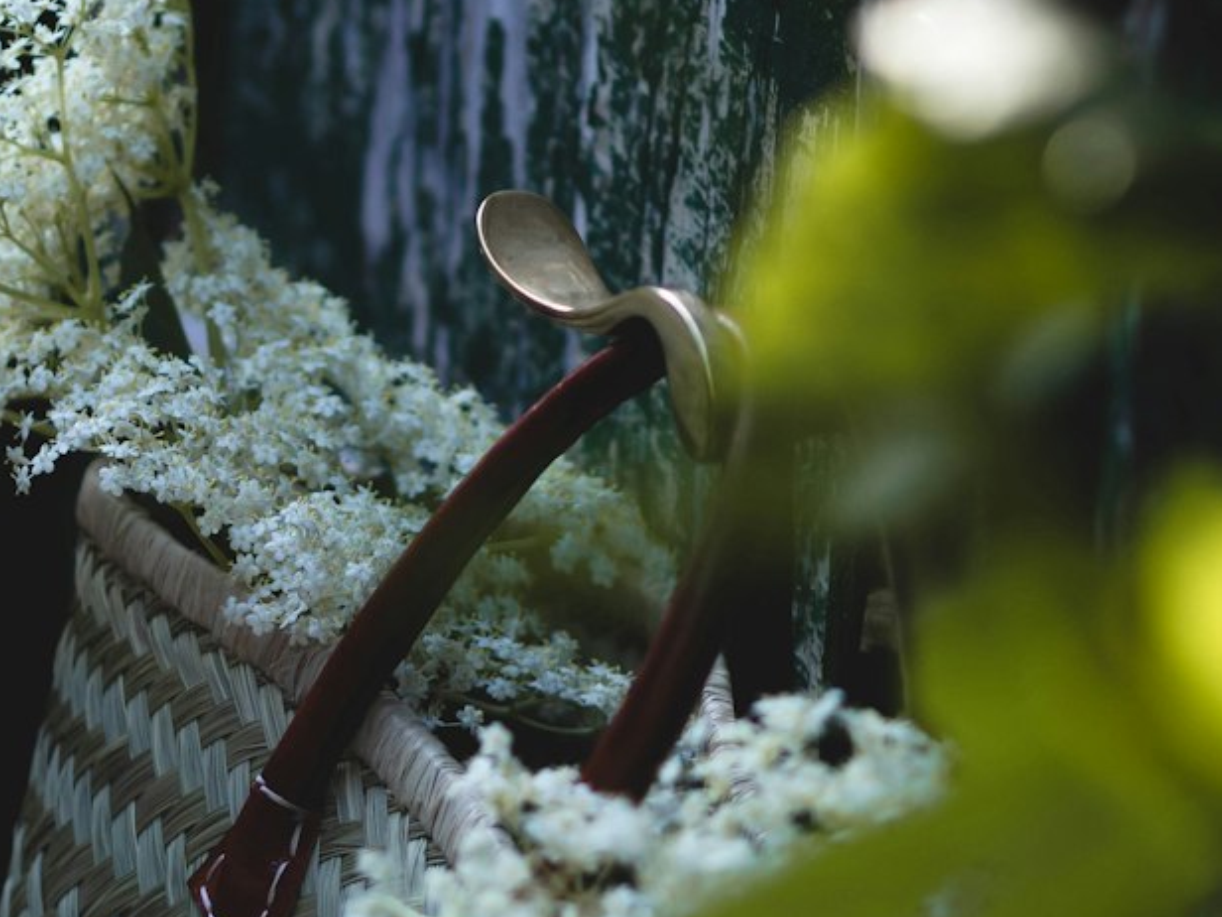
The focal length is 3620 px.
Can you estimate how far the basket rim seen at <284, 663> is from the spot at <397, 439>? 9.9 cm or so.
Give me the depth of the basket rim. The basket rim sits about 96.2 cm away.
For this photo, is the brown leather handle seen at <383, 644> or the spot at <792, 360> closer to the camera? The spot at <792, 360> is the nearer one.
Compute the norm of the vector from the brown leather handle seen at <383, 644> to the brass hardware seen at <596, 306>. Roughly 9.8 cm.
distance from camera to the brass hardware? Estimated at 89.5 cm.
